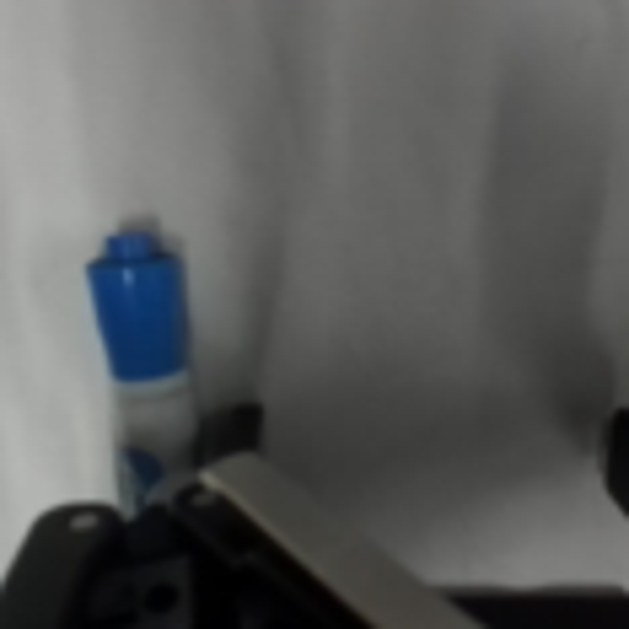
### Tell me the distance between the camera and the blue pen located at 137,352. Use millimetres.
133 millimetres

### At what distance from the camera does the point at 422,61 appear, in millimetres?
135 millimetres

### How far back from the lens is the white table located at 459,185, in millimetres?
141 millimetres

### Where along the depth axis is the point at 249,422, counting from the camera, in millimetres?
136 millimetres

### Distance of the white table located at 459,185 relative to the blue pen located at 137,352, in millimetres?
77 millimetres

